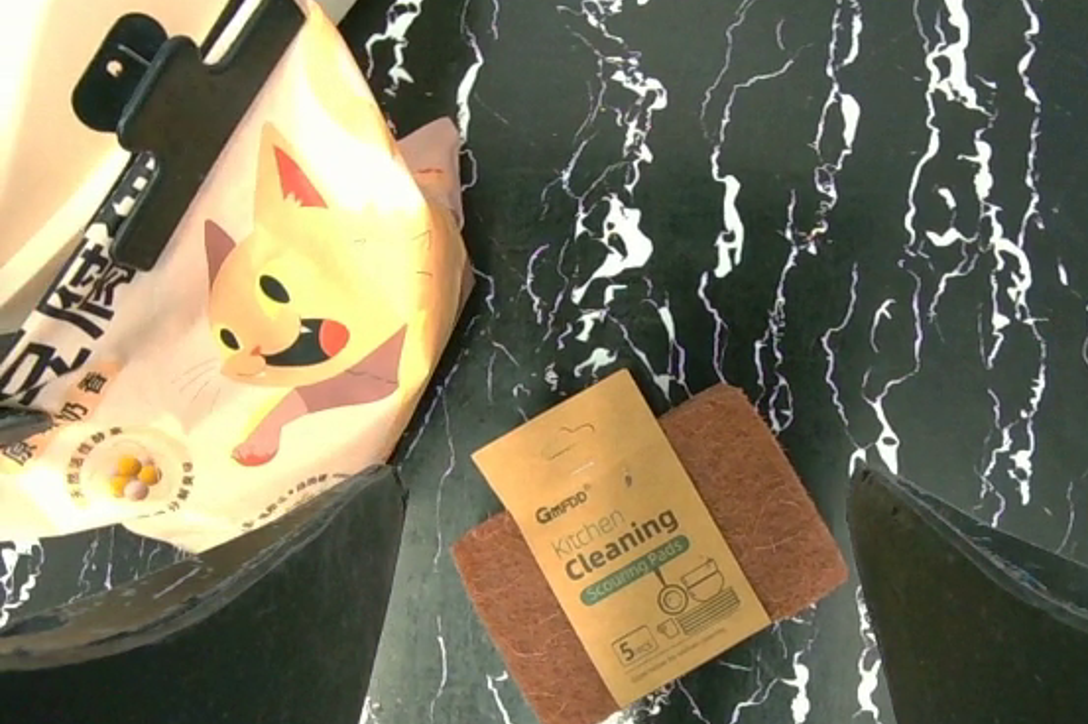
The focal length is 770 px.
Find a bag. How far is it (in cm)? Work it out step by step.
Pixel: (229, 351)
Endpoints: (166, 539), (324, 16)
Span in the image = √((324 - 166)² + (539 - 16)²) = 546 px
Physical span ≈ 19.6 cm
Depth = focal length · physical span / span in the image = 770 · 19.6 / 546 = 27.6 cm
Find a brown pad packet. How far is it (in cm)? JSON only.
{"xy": [744, 479], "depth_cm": 33.4}
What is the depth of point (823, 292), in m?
0.39
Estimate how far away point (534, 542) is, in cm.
33.5
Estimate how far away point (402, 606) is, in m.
0.39
